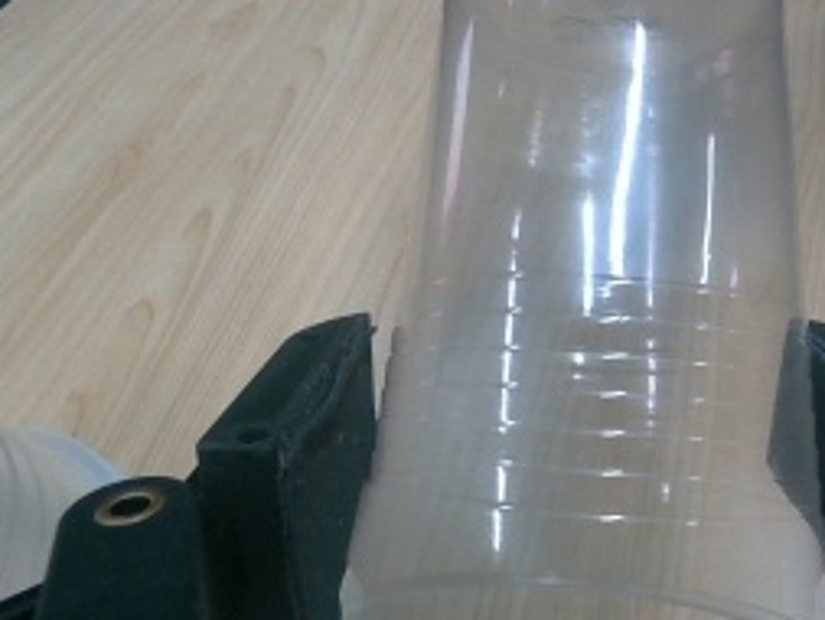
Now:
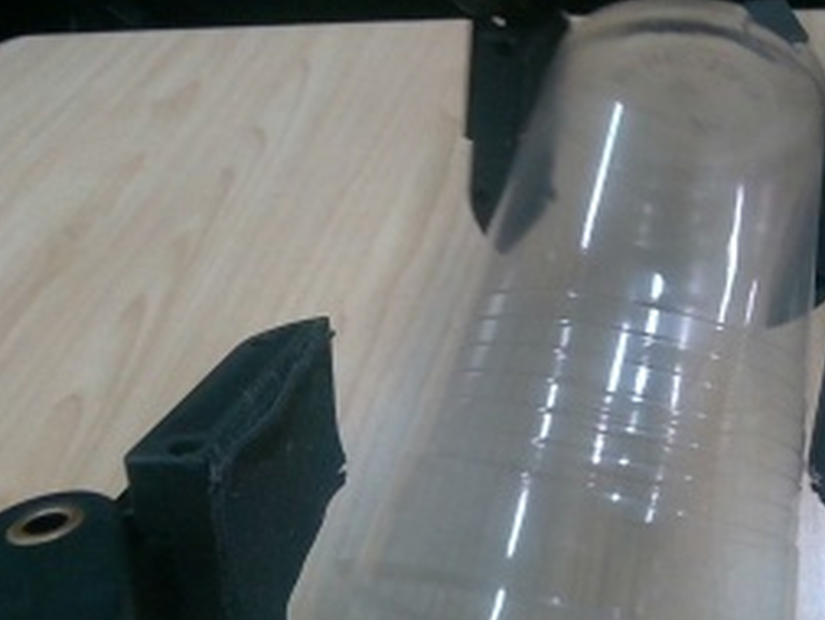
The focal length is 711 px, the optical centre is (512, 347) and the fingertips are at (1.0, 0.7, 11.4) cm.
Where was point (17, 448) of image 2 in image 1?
[93, 349]
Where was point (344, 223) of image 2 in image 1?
[407, 140]
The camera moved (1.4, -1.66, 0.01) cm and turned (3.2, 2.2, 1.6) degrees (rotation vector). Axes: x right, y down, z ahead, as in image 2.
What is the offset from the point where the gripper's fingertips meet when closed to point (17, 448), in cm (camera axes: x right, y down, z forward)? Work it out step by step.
Match in image 1: (93, 349)
Lens distortion: small
Without the rotation = (93, 349) rotated by (-3.2, -2.2, -1.6) degrees = (55, 402)
Disparity in y = 402 - 448 = -46 px
Pixels from centre = 402 - 347 = 55 px
Depth = (focal length × move down - pixels from centre × move ahead) / disparity = (711 × (-1.66) - 55 × 0.01) / (-46) = (-1180.26 - 0.55) / (-46) = -1180.81 / (-46) = 25.7 cm
Right of the camera ≈ -18.1 cm
Down from the camera ≈ 3.7 cm
From the fingertips = (right, down, depth) - fingertips = (-18.1, 3.7, 25.7) - (1.0, 0.7, 11.4) = (-19.1, 3.0, 14.3) cm
Between the fingers? no
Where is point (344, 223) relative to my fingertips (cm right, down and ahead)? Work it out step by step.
Match in image 1: (407, 140)
Lens distortion: small
Without the rotation = (407, 140) rotated by (-3.2, -2.2, -1.6) degrees = (375, 185)
Disparity in y = 185 - 223 = -38 px
Pixels from centre = 185 - 347 = -162 px
Depth = (focal length × move down - pixels from centre × move ahead) / disparity = (711 × (-1.66) - (-162) × 0.01) / (-38) = (-1180.26 - (-1.62)) / (-38) = -1178.64 / (-38) = 31.0 cm
Right of the camera = (x - centre x) × depth / focal length = (344 - 512) × 31.0 / 711 = -7.3 cm
Down from the camera = (y - centre y) × depth / focal length = (223 - 347) × 31.0 / 711 = -5.4 cm
From the fingertips = (right, down, depth) - fingertips = (-7.3, -5.4, 31.0) - (1.0, 0.7, 11.4) = (-8.3, -6.1, 19.6) cm
Between the fingers? no
